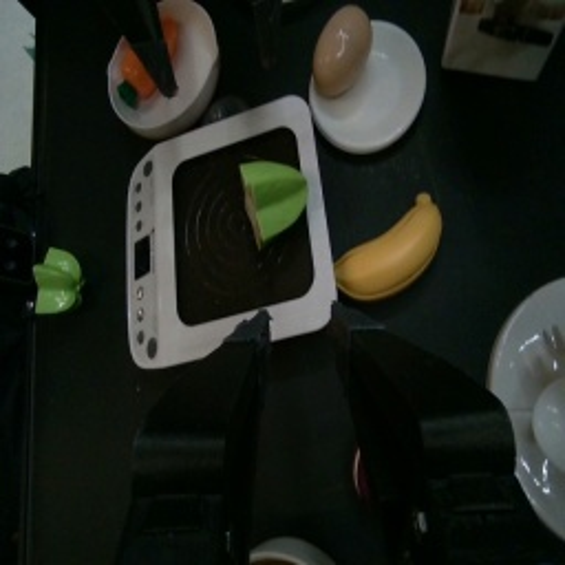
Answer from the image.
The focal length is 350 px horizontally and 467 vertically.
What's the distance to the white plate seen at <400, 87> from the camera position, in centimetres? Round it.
Approximately 30 centimetres.
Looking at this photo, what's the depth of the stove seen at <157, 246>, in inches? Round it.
Approximately 12 inches.
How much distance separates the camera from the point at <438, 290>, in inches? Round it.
Approximately 11 inches.
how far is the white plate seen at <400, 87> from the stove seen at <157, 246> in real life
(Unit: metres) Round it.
Approximately 0.23 metres.
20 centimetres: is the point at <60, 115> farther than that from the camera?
Yes.
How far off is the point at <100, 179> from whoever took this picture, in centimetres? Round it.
Approximately 36 centimetres.
